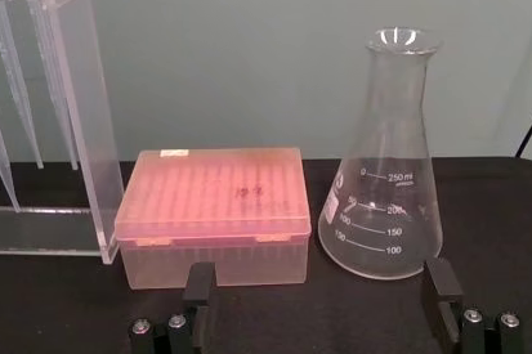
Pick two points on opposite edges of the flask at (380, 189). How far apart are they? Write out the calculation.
Physical size ≈ 16.0 cm
Opposite edges: (380, 30), (380, 279)
Size in the image = 279 - 30 = 249 px
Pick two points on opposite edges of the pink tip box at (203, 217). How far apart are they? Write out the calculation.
Physical size ≈ 11.7 cm
Opposite edges: (116, 220), (309, 214)
Size in the image = √((309 - 116)² + (220 - 214)²) = 193 px
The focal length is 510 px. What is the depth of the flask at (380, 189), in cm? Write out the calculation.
Distance from the camera = focal length · physical size / size in the image = 510 · 16.0 / 249 = 32.8 cm
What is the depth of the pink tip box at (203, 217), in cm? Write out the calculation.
Distance from the camera = focal length · physical size / size in the image = 510 · 11.7 / 193 = 30.9 cm
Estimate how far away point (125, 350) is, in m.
0.28
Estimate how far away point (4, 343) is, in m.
0.28
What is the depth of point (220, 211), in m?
0.31
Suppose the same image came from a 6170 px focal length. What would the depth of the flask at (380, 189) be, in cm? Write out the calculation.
Distance from the camera = focal length · physical size / size in the image = 6170 · 16.0 / 249 = 396.5 cm
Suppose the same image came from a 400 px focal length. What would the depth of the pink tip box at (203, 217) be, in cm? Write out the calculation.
Distance from the camera = focal length · physical size / size in the image = 400 · 11.7 / 193 = 24.2 cm
